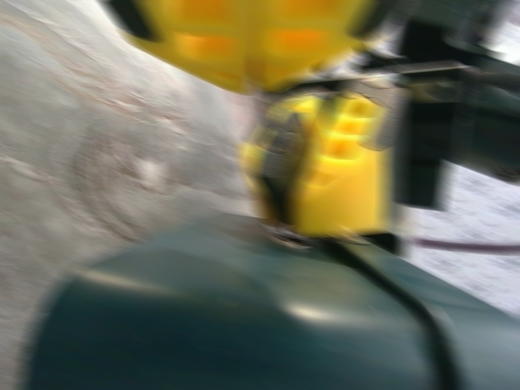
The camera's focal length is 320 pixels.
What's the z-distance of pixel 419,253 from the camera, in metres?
around 0.703 metres
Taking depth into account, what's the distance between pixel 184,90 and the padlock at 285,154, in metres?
around 0.136 metres
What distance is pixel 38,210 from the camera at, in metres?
around 0.100 metres
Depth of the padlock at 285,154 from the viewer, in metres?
around 0.116 metres
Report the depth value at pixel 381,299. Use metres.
around 0.064 metres
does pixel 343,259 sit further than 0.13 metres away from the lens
no
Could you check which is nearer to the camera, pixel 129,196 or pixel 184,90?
pixel 129,196
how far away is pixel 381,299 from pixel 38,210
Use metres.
around 0.103 metres
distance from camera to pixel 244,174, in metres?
around 0.396 metres
